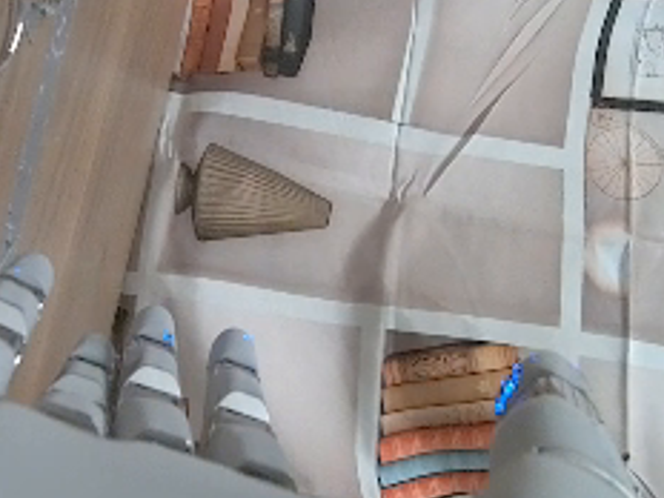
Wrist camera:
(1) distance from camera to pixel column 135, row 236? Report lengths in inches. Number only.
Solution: 20.0
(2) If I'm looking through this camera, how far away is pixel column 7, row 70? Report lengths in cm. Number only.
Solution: 22.0
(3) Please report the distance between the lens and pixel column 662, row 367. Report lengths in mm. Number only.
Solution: 563
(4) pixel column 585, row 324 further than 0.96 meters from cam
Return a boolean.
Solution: False
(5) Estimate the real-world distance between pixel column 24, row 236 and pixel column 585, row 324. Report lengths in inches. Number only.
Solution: 17.6
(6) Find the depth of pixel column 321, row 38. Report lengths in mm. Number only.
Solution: 570
